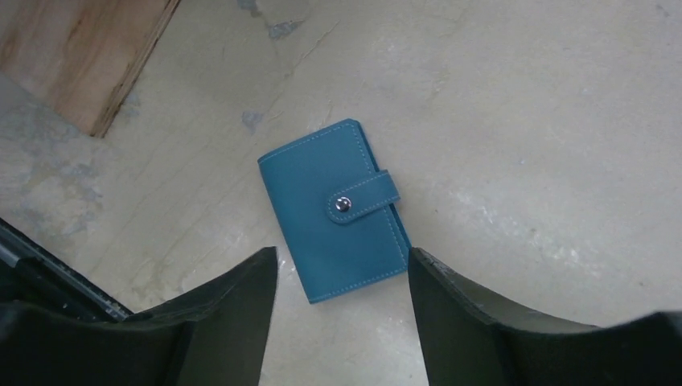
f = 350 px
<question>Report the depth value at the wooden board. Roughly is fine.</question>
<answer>0.28 m.</answer>
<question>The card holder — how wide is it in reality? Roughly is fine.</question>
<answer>0.08 m.</answer>
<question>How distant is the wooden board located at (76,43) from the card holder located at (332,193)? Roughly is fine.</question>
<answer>0.24 m.</answer>
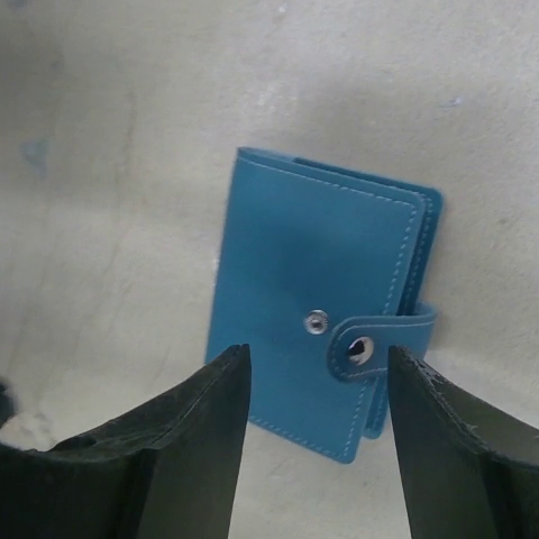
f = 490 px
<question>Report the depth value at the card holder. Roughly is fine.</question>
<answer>0.17 m.</answer>
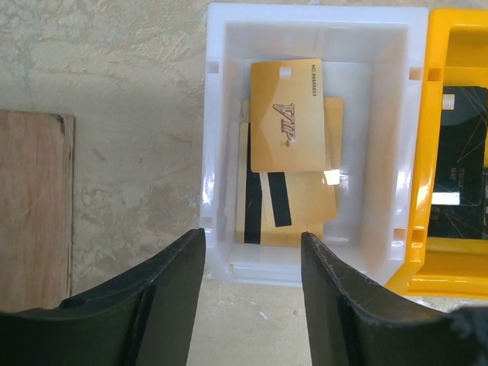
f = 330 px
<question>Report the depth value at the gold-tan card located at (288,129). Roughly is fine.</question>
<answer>0.25 m.</answer>
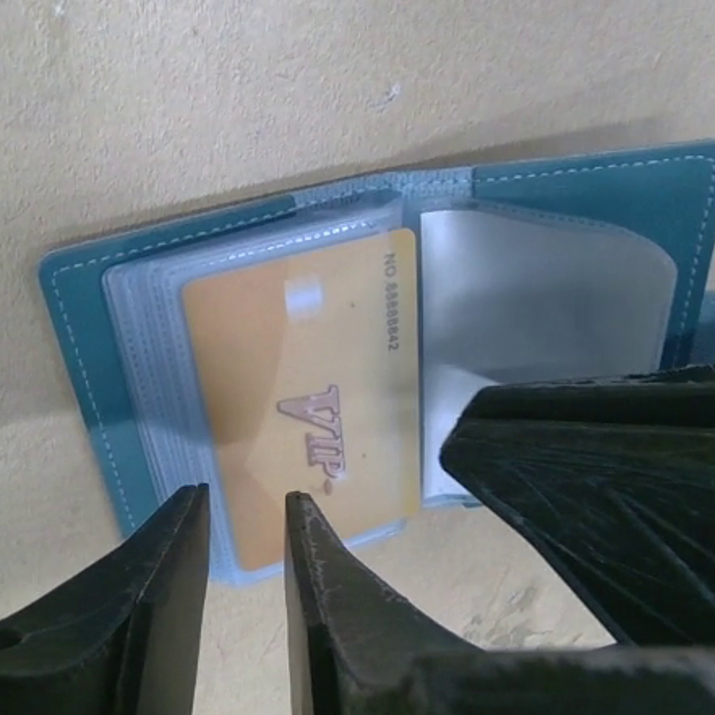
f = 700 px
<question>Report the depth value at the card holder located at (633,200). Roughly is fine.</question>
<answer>0.16 m.</answer>
